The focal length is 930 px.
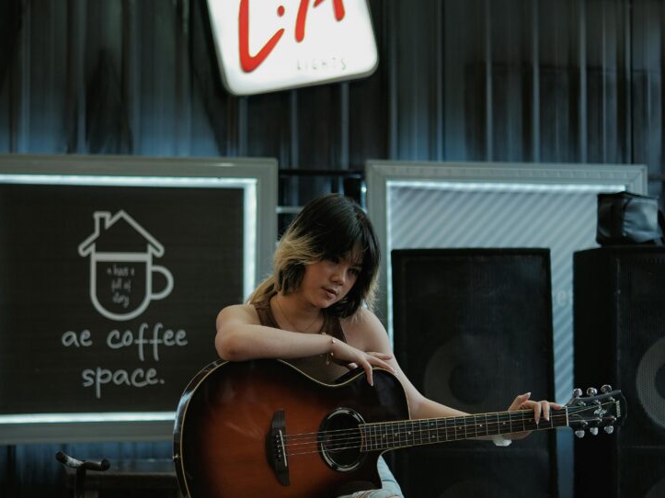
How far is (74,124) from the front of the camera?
3155mm

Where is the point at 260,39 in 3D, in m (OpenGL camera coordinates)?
(-0.25, 0.73, -3.25)

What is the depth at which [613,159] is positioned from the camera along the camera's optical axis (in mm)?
3606

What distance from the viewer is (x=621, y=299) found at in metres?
2.76

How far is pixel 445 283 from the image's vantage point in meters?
2.75

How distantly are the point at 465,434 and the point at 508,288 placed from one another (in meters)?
0.90

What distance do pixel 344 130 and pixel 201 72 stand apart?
554 mm

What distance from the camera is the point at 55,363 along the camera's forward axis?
3.01 metres

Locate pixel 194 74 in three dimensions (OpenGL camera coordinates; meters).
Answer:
(-0.49, 0.62, -3.26)

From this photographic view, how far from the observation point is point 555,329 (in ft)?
11.2

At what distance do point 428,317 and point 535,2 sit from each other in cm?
150

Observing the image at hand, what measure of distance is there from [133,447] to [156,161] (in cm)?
99

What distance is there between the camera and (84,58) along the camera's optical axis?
3173 millimetres

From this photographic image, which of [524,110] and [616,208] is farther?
[524,110]

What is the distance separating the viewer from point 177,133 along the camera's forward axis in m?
3.23

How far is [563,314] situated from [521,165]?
563 mm

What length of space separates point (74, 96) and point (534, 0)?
1759 millimetres

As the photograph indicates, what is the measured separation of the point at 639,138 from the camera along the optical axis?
3636 mm

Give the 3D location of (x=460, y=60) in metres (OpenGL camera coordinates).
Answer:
(0.48, 0.71, -3.50)

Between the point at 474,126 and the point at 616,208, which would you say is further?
the point at 474,126
